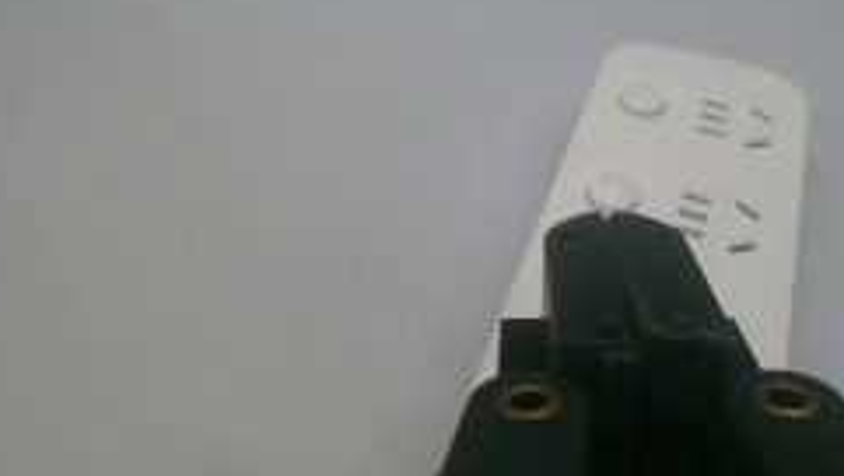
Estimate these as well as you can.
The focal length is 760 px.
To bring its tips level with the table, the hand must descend 3.7 inches.
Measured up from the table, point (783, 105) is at 1.2 inches.
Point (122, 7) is 0.0 inches above the table.
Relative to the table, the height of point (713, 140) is 1.1 inches.
